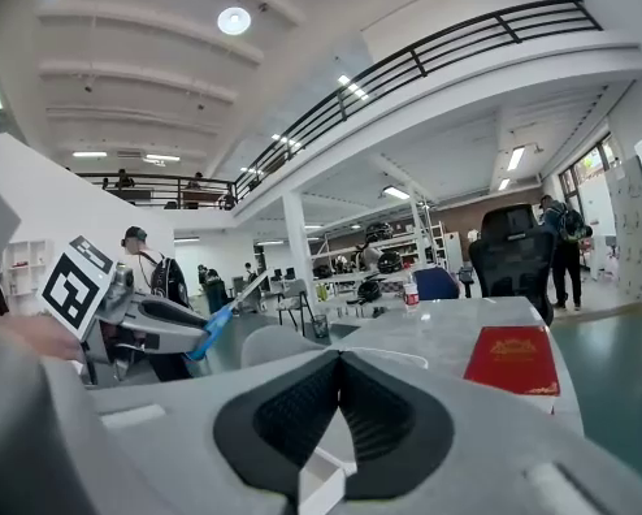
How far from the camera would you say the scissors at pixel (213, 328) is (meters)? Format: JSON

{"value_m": 0.21}

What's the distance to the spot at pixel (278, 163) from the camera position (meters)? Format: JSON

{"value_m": 4.04}

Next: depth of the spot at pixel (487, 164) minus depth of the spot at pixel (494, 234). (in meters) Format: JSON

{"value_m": 2.29}

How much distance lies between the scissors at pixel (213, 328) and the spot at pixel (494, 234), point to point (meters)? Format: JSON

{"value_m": 1.22}

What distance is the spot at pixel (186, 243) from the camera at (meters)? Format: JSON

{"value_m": 5.11}

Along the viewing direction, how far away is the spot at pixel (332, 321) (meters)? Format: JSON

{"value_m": 3.32}

